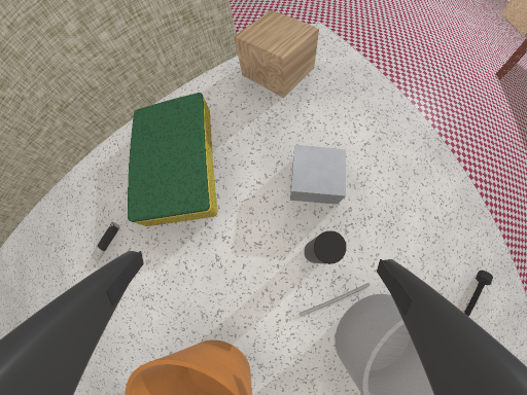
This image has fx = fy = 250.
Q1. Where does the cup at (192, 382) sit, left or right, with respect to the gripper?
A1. left

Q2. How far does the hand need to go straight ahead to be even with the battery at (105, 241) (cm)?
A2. 9.8 centimeters

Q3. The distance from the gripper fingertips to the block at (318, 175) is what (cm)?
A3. 11.0 centimeters

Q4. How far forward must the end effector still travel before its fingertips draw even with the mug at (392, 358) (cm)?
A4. 3.0 centimeters

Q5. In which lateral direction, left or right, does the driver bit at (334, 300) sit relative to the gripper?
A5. right

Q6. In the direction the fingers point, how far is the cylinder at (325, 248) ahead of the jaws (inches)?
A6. 1.5 inches

